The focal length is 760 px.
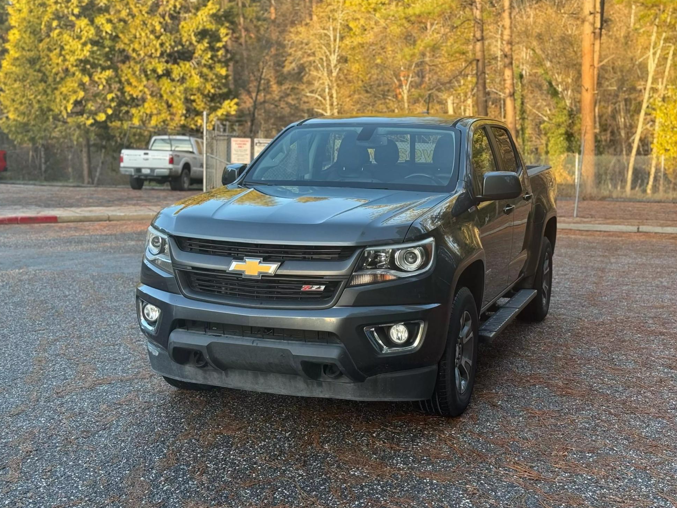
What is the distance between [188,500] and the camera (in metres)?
3.57

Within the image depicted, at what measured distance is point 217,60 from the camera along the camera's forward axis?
34634 mm

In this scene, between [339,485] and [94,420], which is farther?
[94,420]

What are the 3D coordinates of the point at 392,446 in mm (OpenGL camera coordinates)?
(300, -1079, -4241)

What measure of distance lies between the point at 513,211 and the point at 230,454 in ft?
10.1

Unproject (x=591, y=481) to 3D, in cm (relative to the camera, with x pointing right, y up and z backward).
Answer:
(127, -114, -382)

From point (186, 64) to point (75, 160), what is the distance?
7500 millimetres

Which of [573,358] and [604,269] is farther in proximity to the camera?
[604,269]

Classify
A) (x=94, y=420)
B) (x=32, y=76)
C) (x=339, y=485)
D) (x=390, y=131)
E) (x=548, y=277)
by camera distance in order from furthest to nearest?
(x=32, y=76) → (x=548, y=277) → (x=390, y=131) → (x=94, y=420) → (x=339, y=485)

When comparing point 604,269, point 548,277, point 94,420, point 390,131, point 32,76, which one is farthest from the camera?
point 32,76

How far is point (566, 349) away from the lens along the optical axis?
640 cm

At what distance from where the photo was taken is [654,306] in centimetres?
820

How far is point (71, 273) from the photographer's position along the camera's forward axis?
9.66 m

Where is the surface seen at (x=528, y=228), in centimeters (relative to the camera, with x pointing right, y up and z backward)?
(166, 23, -663)

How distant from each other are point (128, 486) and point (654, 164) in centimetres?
2728

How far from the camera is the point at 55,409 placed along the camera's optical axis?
477cm

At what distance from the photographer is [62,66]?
32.8 metres

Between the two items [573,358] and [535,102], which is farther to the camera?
[535,102]

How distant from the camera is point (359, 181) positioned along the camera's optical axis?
523 centimetres

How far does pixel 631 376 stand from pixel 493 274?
1.31 meters

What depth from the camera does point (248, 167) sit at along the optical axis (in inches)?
230

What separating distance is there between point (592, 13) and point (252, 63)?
2299 centimetres

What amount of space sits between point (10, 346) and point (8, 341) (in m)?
0.20
